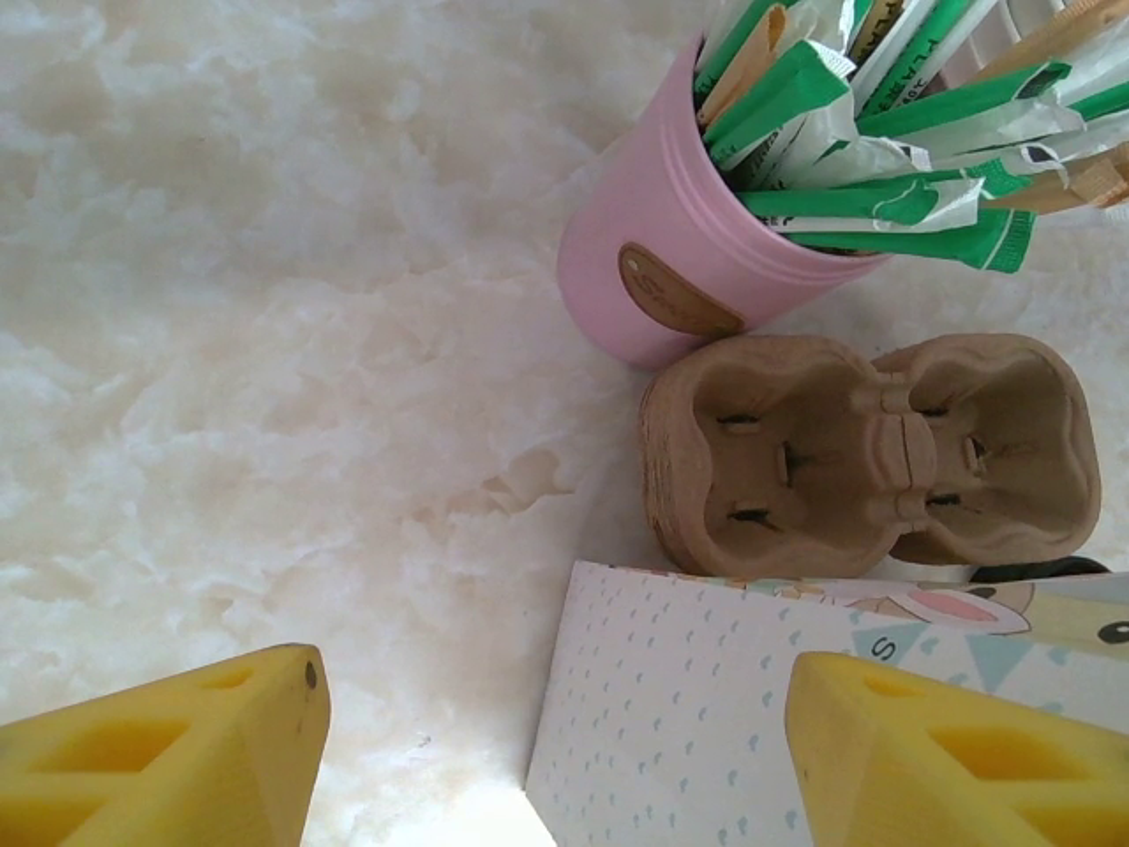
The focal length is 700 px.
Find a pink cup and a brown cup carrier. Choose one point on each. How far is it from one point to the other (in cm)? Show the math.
Pink cup: pixel (667, 269), depth ≈ 26.3 cm
Brown cup carrier: pixel (801, 459), depth ≈ 32.7 cm
Gap across the image ≈ 10.5 cm
Depth gap = 32.7 - 26.3 = 6.4 cm
Straight-line distance = √(gap across the image² + depth gap²) = √(10.5² + 6.4²) = 12.3 cm
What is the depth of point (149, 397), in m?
0.306
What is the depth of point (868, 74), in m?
0.242
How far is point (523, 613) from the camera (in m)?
0.332
